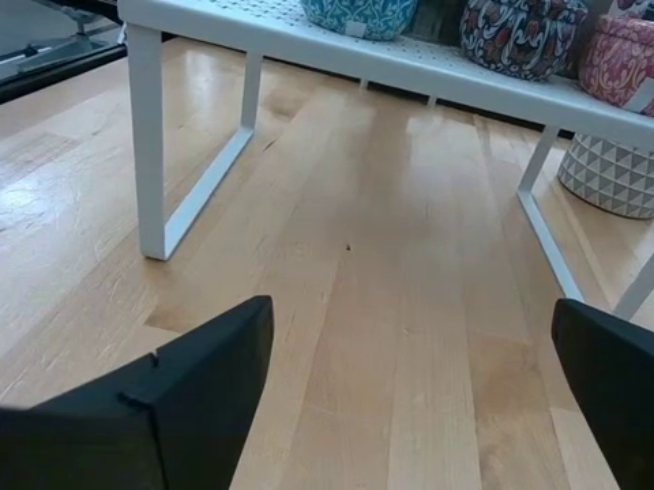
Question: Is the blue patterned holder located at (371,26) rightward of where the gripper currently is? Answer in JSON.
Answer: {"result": false}

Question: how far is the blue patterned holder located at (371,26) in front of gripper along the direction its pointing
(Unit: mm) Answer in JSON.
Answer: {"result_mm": 140}

